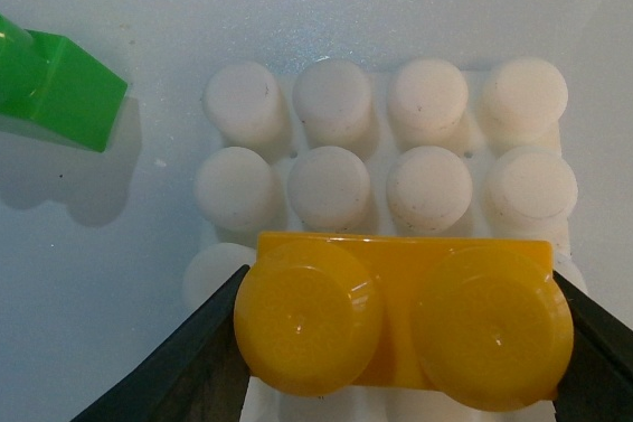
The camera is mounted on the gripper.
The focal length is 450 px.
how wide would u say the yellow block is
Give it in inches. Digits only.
1.1
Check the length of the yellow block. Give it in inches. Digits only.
2.2
